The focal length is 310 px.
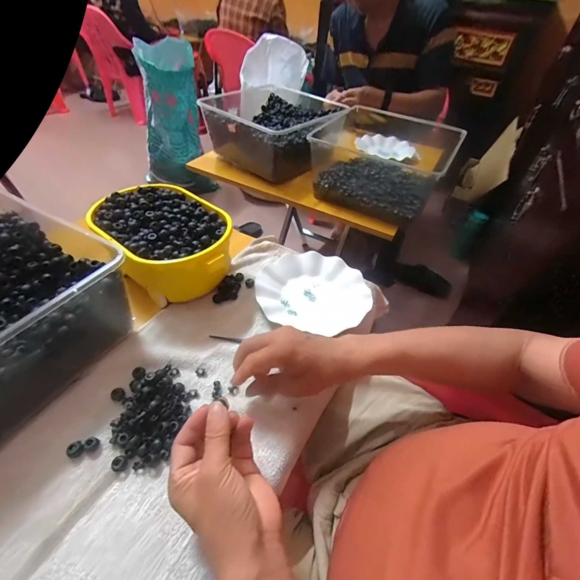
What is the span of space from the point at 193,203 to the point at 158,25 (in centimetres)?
230.5

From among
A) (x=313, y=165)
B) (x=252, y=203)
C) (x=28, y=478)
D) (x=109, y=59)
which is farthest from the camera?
(x=109, y=59)

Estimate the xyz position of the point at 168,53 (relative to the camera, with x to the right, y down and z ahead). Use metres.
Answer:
(-0.534, -1.042, 1.388)

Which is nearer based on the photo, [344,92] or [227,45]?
[344,92]

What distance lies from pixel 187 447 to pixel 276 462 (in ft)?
0.360

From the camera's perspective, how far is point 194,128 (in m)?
1.499

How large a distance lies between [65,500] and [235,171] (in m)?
0.739

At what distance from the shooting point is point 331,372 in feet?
1.176

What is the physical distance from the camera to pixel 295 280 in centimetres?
55.0

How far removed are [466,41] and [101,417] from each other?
1.800 meters

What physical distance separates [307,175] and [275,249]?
0.951 ft

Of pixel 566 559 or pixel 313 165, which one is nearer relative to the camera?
pixel 566 559

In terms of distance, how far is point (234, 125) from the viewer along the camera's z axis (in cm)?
77.3

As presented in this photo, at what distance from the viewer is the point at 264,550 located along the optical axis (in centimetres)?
24.0

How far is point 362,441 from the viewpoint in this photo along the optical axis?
1.370 ft

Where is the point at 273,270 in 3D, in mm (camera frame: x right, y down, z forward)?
(-29, -33, 548)

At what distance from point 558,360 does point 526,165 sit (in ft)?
3.951

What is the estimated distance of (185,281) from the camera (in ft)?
1.475

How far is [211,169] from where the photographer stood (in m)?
0.850

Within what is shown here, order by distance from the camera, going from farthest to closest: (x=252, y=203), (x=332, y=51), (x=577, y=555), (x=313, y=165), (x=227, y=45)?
(x=227, y=45)
(x=252, y=203)
(x=332, y=51)
(x=313, y=165)
(x=577, y=555)

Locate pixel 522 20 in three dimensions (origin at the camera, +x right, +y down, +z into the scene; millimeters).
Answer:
(900, -1045, 1208)

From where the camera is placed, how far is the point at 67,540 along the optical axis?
0.294 meters

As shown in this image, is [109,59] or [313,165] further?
[109,59]
